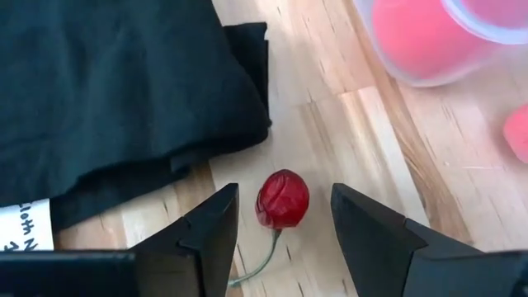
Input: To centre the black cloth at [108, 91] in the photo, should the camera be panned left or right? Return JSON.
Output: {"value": "left"}
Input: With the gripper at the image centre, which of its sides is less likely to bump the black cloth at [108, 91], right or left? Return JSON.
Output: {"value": "right"}
